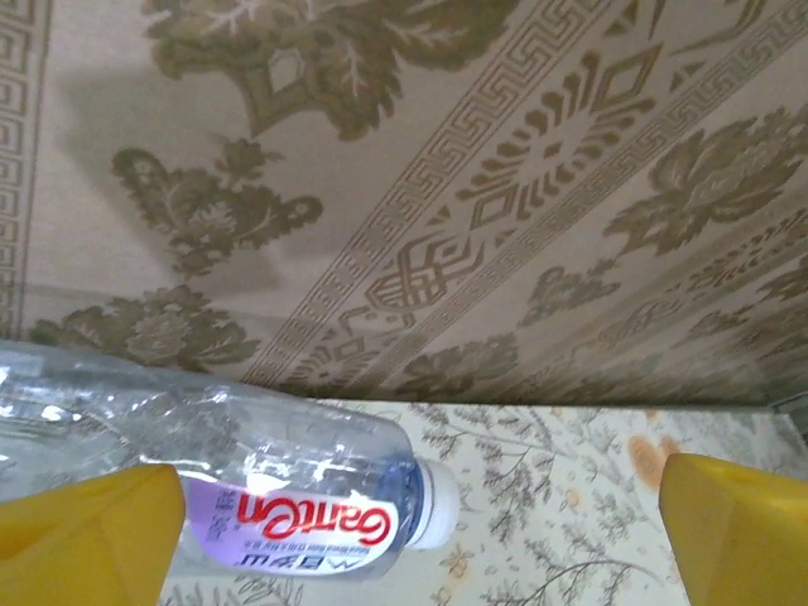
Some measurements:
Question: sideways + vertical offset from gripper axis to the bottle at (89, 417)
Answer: left 107 millimeters and down 32 millimeters

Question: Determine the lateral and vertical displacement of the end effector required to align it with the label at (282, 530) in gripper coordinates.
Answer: left 37 millimeters and down 45 millimeters

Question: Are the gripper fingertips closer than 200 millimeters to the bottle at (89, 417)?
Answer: yes

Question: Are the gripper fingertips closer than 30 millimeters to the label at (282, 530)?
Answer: no

